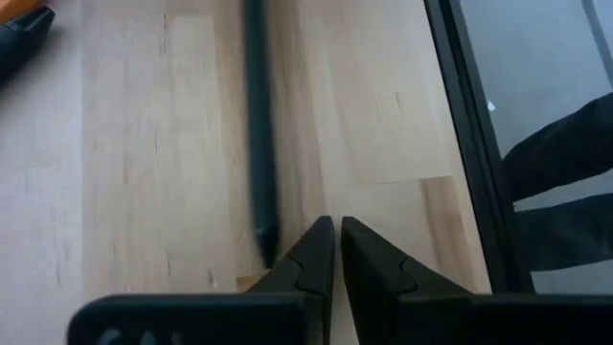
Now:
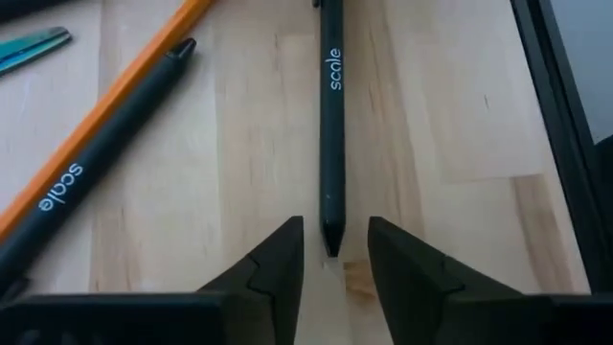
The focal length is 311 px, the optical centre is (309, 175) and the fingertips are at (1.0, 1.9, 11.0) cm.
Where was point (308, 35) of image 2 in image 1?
[205, 16]
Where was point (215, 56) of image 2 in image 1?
[83, 33]
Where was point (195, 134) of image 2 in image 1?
[51, 128]
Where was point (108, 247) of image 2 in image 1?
out of view
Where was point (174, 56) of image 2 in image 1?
[20, 28]
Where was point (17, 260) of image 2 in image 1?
out of view
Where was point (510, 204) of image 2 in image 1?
[418, 207]
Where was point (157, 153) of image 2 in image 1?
out of view
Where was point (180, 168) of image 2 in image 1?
[27, 169]
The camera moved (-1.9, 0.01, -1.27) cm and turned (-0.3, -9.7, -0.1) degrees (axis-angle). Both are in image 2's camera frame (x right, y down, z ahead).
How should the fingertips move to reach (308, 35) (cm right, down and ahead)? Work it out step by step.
Match in image 1: (205, 16)
Lens distortion: small
With the camera's turn undone = (205, 16) rotated by (0.3, 9.7, 0.1) degrees = (261, 20)
Disparity in x = 261 - 308 = -47 px
Pixels from centre = 261 - 309 = -48 px
Depth = (focal length * move right - pixels from centre * move ahead) / disparity = (311 * (-1.9) - (-48) * (-1.27)) / (-47) = (-590.9 - 60.96) / (-47) = -651.86 / (-47) = 13.9 cm
Right of the camera = (x - centre x) * depth / focal length = (308 - 309) * 13.9 / 311 = 0.0 cm
Down from the camera = (y - centre y) * depth / focal length = (35 - 175) * 13.9 / 311 = -6.3 cm
Offset = (right, down, depth) - fingertips = (0.0, -6.3, 13.9) - (1.0, 1.9, 11.0) = (-1.0, -8.2, 2.9) cm
Between the fingers? no
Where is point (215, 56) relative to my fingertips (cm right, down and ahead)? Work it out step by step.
Match in image 1: (83, 33)
Lens distortion: small
With the camera's turn undone = (83, 33) rotated by (0.3, 9.7, 0.1) degrees = (155, 45)
Disparity in x = 155 - 215 = -60 px
Pixels from centre = 155 - 309 = -154 px
Depth = (focal length * move right - pixels from centre * move ahead) / disparity = (311 * (-1.9) - (-154) * (-1.27)) / (-60) = (-590.9 - 195.58) / (-60) = -786.48 / (-60) = 13.1 cm
Right of the camera = (x - centre x) * depth / focal length = (215 - 309) * 13.1 / 311 = -4.0 cm
Down from the camera = (y - centre y) * depth / focal length = (56 - 175) * 13.1 / 311 = -5.0 cm
Offset = (right, down, depth) - fingertips = (-4.0, -5.0, 13.1) - (1.0, 1.9, 11.0) = (-5.0, -6.9, 2.1) cm
Between the fingers? no
